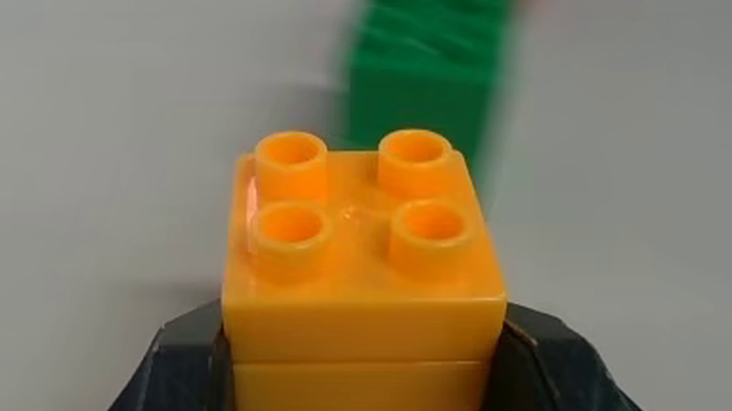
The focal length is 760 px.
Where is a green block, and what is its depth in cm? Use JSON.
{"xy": [427, 58], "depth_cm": 13.7}
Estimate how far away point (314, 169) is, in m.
0.093
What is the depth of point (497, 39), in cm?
13.9
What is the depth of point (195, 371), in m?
0.078
